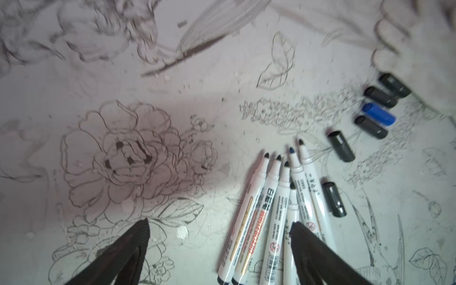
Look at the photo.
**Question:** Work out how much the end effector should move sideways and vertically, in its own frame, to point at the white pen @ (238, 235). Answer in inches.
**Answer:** 0.7 inches to the right and 2.7 inches down

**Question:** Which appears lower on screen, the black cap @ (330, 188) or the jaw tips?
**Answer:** the jaw tips

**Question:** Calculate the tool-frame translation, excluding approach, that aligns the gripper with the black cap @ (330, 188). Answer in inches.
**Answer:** 4.9 inches to the right and 1.6 inches down

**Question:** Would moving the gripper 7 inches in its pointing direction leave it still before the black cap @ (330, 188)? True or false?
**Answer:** false

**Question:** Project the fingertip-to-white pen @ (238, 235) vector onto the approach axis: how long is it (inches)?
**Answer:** about 1.7 inches

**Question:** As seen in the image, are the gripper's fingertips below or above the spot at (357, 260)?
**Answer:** above

